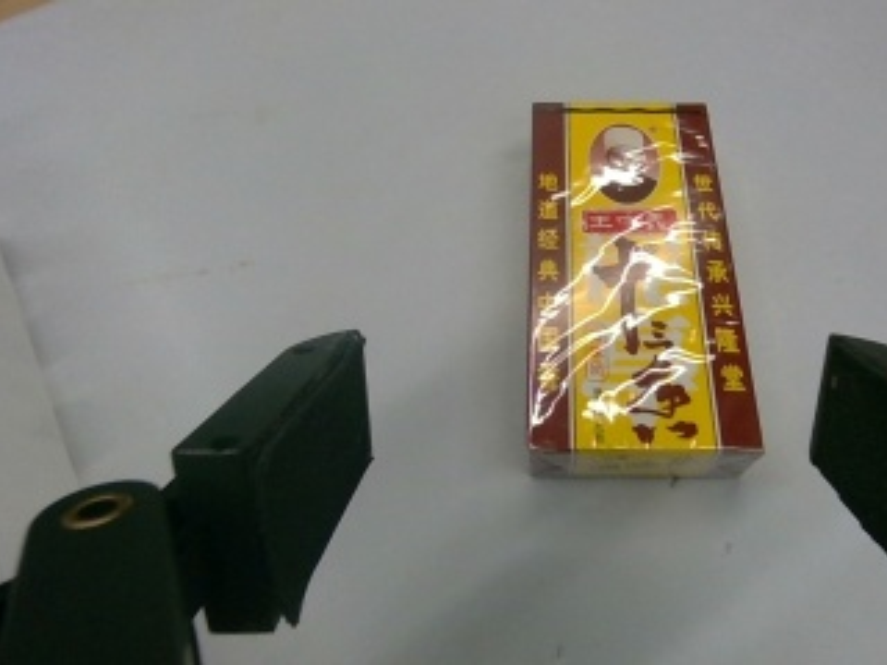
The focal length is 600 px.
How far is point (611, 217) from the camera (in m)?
0.177
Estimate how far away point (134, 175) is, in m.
0.218
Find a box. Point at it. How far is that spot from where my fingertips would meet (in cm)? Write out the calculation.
Where the fingertips would meet: at (583, 372), depth ≈ 11.4 cm
Box: at (641, 369), depth ≈ 15.6 cm
Forward = object depth − fingertip depth = 15.6 − 11.4 = 4.2 cm
Right of the fingertips ≈ 1.9 cm
Down from the fingertips ≈ 0.2 cm
Straight-line distance = √(forward² + right² + down²) = √(4.2² + 1.9² + 0.2²) = 4.6 cm
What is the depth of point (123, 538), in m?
0.058
